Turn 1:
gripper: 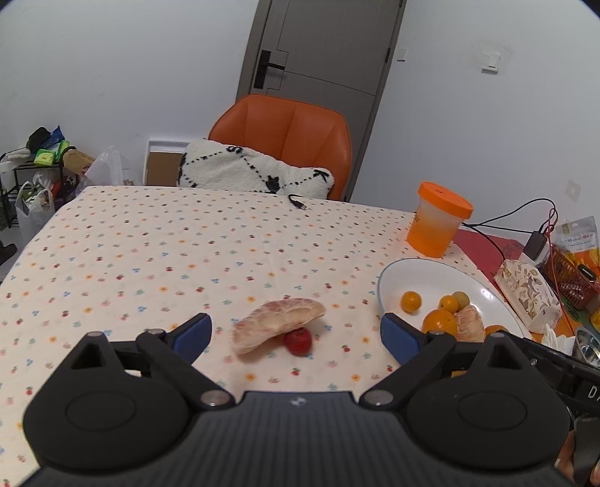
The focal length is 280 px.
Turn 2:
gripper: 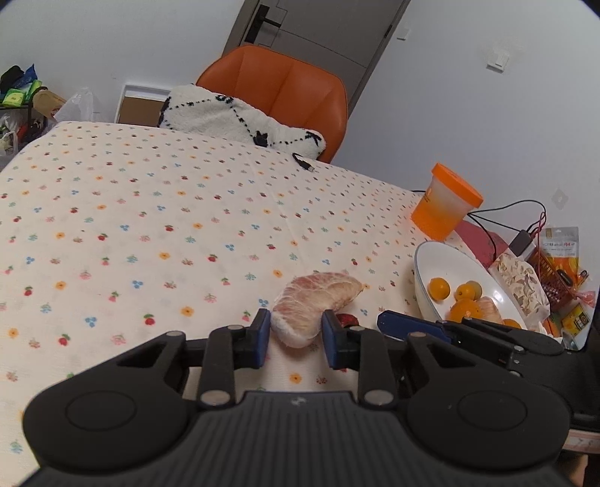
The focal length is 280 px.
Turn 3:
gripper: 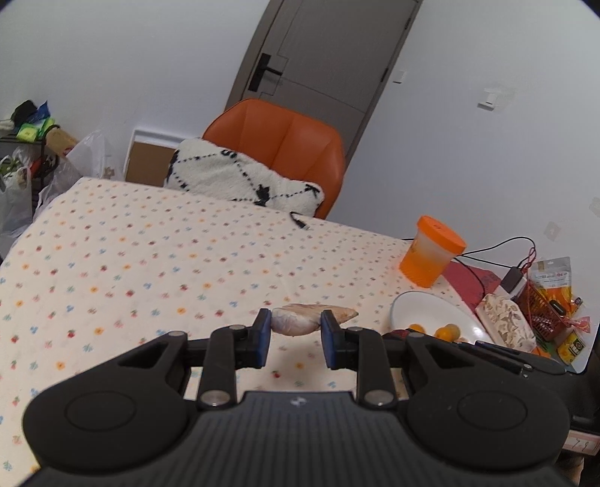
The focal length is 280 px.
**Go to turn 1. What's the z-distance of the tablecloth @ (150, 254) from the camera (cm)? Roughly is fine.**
28

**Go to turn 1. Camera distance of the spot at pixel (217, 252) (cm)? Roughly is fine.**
32

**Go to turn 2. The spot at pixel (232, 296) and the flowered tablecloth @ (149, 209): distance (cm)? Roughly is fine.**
11

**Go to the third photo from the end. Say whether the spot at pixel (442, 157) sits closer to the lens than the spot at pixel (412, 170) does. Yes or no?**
yes

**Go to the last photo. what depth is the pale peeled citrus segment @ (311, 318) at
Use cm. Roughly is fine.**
16

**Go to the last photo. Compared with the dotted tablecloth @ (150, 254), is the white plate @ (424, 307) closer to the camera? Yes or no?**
no

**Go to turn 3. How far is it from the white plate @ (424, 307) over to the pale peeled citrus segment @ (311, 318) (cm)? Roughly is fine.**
26

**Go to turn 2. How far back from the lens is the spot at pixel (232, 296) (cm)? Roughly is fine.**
18

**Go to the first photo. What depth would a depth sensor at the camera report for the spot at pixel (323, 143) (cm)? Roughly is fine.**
84

